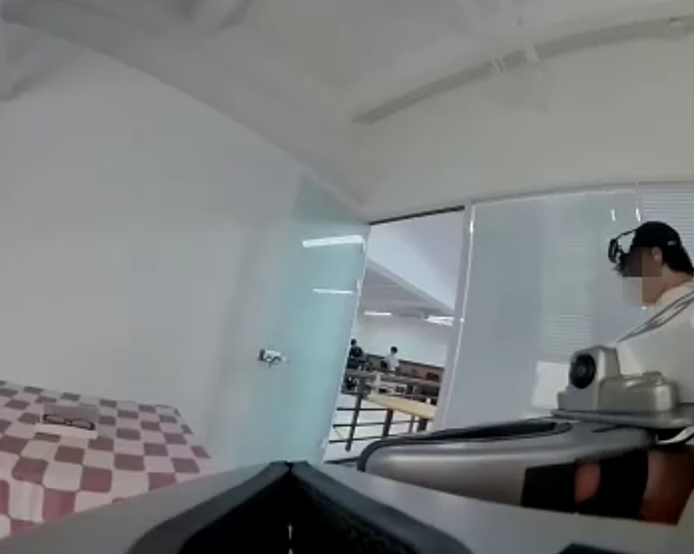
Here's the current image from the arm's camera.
1. i need the depth for point (361, 176)
Answer in feet.
Approximately 9.8 feet
2. Looking at this photo, is point (106, 106) farther from the camera than point (455, 357)?
No
3. Give me the range from the camera to point (445, 411). Answer in feet.
Approximately 6.1 feet
4. Distance of point (198, 50) from the lens (feet)?
Approximately 5.9 feet
5. Is point (351, 270) at less than 20 feet from the camera?
Yes
6. What is the distance between the camera and point (294, 92) (feet)?
Approximately 8.1 feet
